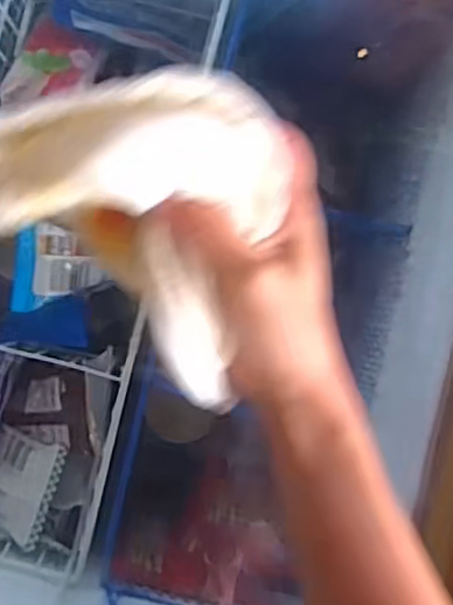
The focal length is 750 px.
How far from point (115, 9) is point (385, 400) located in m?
0.419

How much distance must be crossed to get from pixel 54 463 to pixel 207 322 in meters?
0.369

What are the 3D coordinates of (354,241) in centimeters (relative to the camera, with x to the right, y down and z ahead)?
(12.4, -6.4, 75.9)

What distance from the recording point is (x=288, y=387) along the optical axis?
34.1cm

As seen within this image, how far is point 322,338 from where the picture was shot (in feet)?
1.134

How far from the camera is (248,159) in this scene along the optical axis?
331 mm

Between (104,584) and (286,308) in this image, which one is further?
(104,584)

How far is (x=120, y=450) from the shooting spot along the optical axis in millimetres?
618

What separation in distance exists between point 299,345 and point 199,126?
0.345 ft

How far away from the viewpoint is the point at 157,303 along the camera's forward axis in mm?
325

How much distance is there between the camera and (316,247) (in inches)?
13.87

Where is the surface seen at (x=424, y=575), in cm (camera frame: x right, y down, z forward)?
(8.1, 11.2, 34.0)

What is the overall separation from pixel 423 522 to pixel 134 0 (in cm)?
50.5

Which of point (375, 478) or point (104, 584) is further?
point (104, 584)

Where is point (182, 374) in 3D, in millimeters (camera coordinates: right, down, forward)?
(-21, 31, 336)

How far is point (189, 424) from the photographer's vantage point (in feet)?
2.828

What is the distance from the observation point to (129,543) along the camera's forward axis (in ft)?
2.260

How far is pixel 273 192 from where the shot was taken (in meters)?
0.335

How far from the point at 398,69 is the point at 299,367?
1.600 ft

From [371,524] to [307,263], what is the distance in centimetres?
11.4

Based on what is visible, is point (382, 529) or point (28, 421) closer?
point (382, 529)
